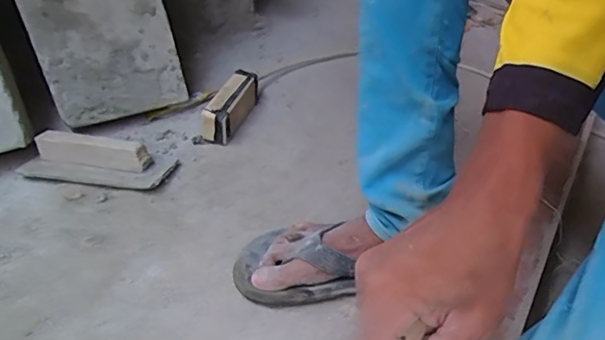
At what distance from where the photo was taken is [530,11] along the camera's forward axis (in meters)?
0.30

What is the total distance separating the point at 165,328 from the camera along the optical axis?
21.25 inches

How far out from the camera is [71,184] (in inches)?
27.89

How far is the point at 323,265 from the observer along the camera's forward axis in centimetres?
54.0

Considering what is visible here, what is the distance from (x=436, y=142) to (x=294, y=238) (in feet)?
0.66

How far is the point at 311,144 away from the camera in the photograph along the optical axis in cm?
80.4

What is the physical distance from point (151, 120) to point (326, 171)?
304 millimetres

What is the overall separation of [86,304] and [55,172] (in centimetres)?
25.0

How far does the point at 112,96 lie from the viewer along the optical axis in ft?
2.61

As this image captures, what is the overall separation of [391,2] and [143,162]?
0.42 metres

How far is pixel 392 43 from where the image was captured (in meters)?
0.48

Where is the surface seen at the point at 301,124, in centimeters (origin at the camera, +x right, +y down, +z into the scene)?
(-0.1, -7.8, 85.7)

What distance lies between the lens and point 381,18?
1.583 ft

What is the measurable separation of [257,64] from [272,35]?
0.12 metres

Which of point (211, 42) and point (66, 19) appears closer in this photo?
point (66, 19)

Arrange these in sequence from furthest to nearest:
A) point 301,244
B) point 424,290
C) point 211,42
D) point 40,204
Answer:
point 211,42 → point 40,204 → point 301,244 → point 424,290

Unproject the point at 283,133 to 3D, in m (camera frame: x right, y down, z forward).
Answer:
(-0.030, -0.060, 0.839)

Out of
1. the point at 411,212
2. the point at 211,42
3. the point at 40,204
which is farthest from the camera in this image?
the point at 211,42

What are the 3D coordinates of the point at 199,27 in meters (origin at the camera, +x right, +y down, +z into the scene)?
(-0.209, -0.290, 1.047)

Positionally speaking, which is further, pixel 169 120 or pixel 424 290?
pixel 169 120

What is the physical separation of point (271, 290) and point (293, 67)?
577 mm

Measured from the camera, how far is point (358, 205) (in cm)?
68.2
